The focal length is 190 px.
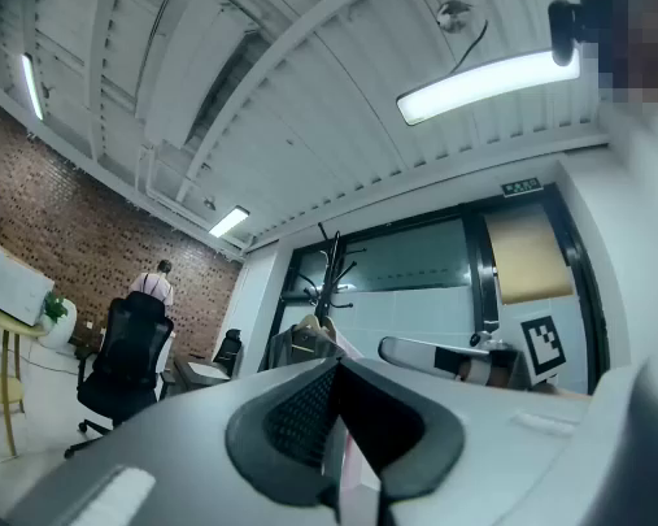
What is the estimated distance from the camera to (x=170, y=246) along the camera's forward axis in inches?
116.84

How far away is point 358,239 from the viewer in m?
2.562

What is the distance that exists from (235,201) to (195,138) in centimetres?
114.3

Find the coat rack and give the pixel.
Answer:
[331,277]

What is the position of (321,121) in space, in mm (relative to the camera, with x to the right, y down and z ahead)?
(-84, -1278, 1553)

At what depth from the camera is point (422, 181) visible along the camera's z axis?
1.681 metres

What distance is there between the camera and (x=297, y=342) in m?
0.768

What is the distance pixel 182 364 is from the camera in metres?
1.260

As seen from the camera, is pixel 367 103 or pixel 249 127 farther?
pixel 249 127

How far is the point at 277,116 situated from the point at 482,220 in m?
2.141

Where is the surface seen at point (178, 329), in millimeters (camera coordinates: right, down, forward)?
(-2613, 1130, 2862)

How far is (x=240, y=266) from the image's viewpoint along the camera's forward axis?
3.945m

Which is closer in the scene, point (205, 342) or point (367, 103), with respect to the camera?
point (367, 103)

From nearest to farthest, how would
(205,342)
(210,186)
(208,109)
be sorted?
1. (208,109)
2. (210,186)
3. (205,342)

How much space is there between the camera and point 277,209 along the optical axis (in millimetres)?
2873

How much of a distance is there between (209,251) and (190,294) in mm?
884

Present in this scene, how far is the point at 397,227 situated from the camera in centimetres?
217.5

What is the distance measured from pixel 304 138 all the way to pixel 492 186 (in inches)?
73.46
